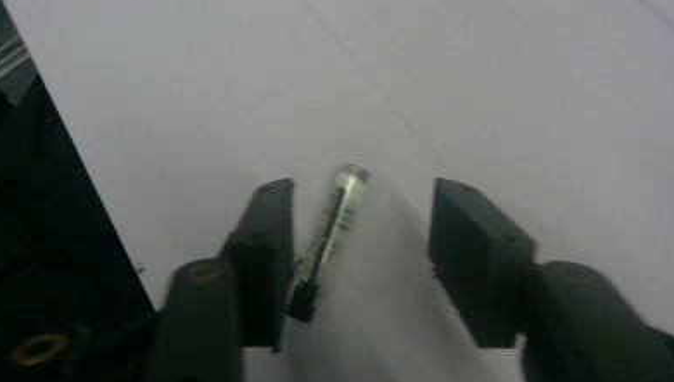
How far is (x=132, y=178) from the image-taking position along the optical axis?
141mm

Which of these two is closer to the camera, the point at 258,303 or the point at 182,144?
the point at 258,303

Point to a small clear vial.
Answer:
(334,237)

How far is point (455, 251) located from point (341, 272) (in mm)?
46

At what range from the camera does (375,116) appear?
0.14 meters

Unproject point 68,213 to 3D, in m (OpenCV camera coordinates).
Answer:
(-0.159, 0.013, 0.216)

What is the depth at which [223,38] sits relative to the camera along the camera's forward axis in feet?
0.50

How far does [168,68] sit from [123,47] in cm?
2.4

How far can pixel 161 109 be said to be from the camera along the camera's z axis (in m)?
0.15

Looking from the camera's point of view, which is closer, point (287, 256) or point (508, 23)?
point (287, 256)

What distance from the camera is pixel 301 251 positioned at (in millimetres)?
127

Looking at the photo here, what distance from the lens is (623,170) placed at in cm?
12.3

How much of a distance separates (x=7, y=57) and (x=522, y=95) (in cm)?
126.8

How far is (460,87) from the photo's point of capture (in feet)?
0.45

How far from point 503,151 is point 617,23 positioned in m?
0.06

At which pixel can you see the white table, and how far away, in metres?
(500, 82), 0.135 metres

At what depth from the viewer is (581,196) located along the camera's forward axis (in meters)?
0.12

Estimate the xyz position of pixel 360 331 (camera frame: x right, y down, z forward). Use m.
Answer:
(0.007, 0.045, 0.120)

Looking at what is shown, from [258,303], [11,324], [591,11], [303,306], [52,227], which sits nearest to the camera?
[258,303]
